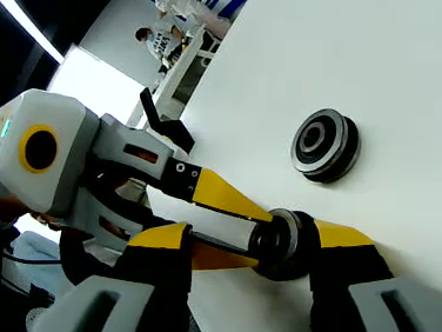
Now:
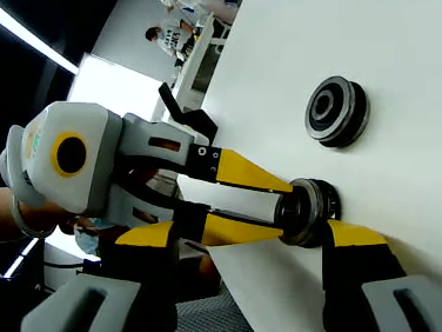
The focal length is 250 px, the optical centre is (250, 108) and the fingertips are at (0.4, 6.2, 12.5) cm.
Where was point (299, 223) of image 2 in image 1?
[276, 254]
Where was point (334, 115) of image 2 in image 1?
[323, 150]
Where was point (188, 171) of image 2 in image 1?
[163, 186]
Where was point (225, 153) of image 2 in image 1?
[204, 173]
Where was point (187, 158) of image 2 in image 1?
[163, 172]
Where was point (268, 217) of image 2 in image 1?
[242, 244]
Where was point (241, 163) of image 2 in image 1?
[221, 185]
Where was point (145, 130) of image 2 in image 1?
[122, 135]
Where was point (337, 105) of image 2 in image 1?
[328, 139]
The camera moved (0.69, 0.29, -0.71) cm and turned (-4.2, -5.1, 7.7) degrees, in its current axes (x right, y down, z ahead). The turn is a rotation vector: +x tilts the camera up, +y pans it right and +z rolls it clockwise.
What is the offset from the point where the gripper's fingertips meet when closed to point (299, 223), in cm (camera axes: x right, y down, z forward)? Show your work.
Match in image 1: (276, 254)
Lens distortion: too large to triangulate
Depth ≈ 12.5 cm
Right of the camera ≈ 2.7 cm
Down from the camera ≈ 6.3 cm
Offset = (right, down, depth) − fingertips = (2.7, 6.3, 12.5) − (0.4, 6.2, 12.5) = (2.3, 0.1, 0.0) cm
Between the fingers? maybe
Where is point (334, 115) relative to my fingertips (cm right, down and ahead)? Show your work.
Match in image 1: (323, 150)
Lens distortion: small
With the camera's turn undone = (323, 150) rotated by (4.2, 5.1, -7.7) degrees = (351, 121)
Disparity in x = 351 − 334 = 17 px
Pixels from centre = 351 − 250 = 101 px
Depth = (focal length × move right − pixels from centre × move ahead) / disparity = (250 × 0.69 − 101 × (-0.71)) / 17 = (172.5 − (-71.71)) / 17 = 244.21 / 17 = 14.4 cm
Right of the camera ≈ 5.0 cm
Down from the camera ≈ 0.5 cm
Offset = (right, down, depth) − fingertips = (5.0, 0.5, 14.4) − (0.4, 6.2, 12.5) = (4.6, -5.7, 1.9) cm
Between the fingers? no
